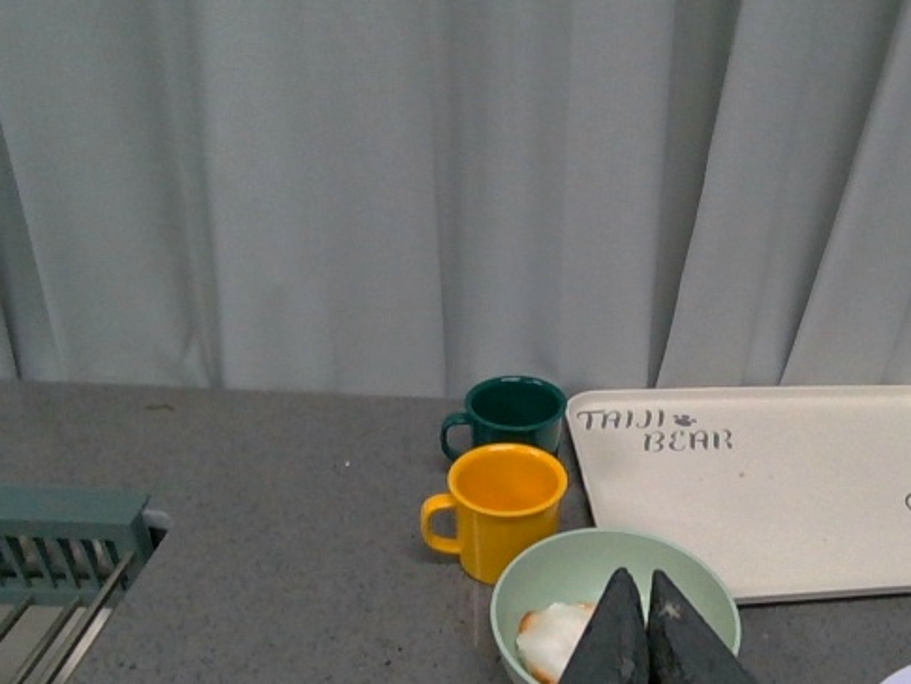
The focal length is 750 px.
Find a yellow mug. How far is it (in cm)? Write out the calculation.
Pixel: (506, 485)
Opposite edges: (461, 557), (539, 450)
Size in pixels = sqrt((539 - 461)^2 + (557 - 450)^2) = 132 px
True size: about 8.7 cm
Depth = focal length * true size / size in pixels = 750 * 8.7 / 132 = 49.4 cm
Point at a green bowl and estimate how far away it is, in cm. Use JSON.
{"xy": [568, 568], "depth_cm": 45.5}
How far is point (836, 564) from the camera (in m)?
0.532
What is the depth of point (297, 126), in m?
0.571
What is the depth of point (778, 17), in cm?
52.6
